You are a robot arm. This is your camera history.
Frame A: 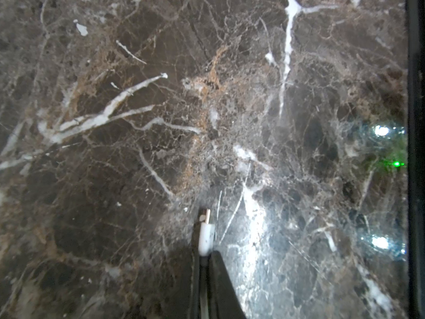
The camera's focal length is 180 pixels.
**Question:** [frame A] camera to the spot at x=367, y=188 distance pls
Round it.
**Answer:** Approx. 13 centimetres

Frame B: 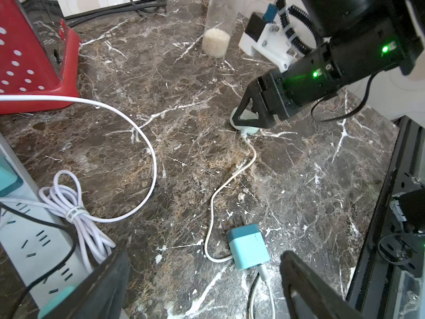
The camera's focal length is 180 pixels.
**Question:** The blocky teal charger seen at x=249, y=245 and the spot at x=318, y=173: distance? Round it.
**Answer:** Approx. 21 centimetres

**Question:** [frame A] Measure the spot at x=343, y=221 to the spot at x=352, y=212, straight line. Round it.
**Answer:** Approx. 1 centimetre

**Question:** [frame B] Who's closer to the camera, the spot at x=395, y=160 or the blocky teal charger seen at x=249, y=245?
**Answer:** The blocky teal charger seen at x=249, y=245

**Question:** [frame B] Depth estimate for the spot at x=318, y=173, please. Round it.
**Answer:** Approx. 35 centimetres

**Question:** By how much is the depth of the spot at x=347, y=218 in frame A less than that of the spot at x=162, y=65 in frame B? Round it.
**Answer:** 26 centimetres

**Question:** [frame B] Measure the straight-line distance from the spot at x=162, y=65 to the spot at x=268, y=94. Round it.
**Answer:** Approx. 26 centimetres

